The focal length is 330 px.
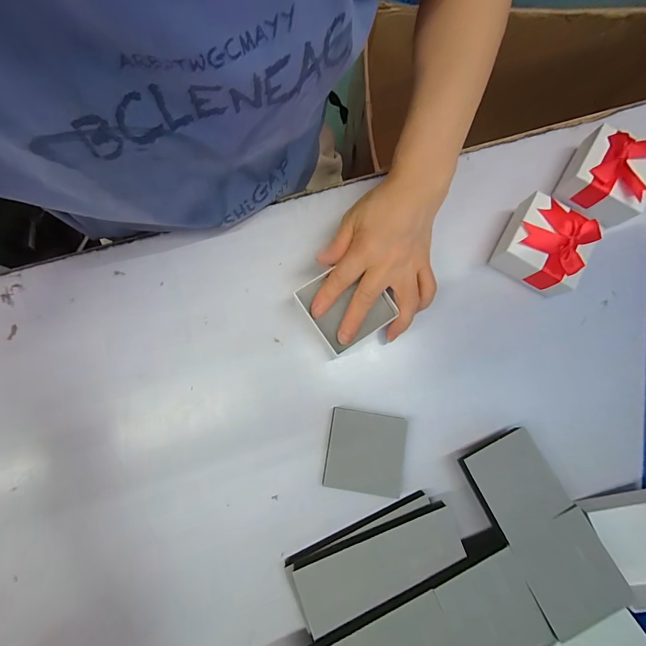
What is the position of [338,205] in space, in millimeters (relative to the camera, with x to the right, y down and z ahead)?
(15, -118, 330)

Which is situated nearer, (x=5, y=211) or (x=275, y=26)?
(x=275, y=26)

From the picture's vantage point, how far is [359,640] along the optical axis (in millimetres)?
229

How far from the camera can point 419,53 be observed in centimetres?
27.5

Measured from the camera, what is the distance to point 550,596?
0.232 m

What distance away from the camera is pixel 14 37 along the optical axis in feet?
0.441

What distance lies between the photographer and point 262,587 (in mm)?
270

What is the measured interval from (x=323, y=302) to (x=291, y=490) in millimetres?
167

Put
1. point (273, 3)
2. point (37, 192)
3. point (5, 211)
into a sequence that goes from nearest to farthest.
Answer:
1. point (273, 3)
2. point (37, 192)
3. point (5, 211)

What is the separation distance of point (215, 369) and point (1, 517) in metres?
0.209

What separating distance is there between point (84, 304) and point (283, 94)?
25.3cm

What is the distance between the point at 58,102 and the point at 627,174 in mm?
436

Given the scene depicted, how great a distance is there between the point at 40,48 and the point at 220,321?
208 millimetres

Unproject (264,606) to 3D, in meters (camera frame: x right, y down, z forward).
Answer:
(-0.047, 0.230, 0.265)

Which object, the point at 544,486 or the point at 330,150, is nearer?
the point at 544,486

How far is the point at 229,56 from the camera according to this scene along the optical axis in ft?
0.553

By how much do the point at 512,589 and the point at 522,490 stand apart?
0.225 feet

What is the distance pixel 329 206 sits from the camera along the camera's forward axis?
0.329 metres

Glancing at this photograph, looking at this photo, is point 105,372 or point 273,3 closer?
point 273,3

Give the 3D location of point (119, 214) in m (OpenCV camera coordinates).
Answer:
(-0.149, -0.080, 0.240)

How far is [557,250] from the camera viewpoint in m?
0.291

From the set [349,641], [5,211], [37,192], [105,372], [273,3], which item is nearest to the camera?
[273,3]

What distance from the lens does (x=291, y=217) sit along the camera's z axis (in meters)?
0.325
